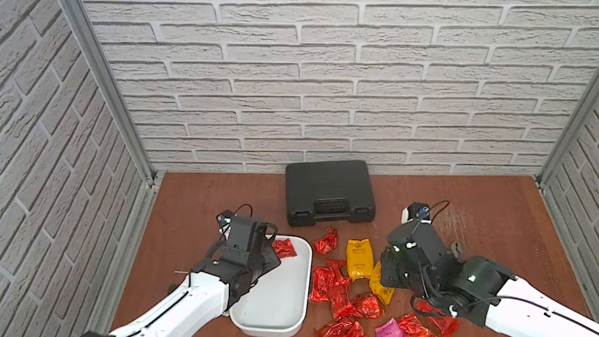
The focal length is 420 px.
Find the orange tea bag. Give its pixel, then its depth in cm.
(357, 251), 102.6 cm
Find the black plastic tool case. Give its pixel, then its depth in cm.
(316, 190), 117.7 cm
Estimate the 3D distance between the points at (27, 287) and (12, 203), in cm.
16.0
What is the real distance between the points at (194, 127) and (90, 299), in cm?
50.7
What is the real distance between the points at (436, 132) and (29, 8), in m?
0.951
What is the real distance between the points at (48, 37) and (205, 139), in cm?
43.1
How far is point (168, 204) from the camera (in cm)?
117.2
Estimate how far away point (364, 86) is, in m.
1.044
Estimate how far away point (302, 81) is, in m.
1.035
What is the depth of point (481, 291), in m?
0.527
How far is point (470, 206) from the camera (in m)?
1.173
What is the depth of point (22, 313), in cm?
75.3
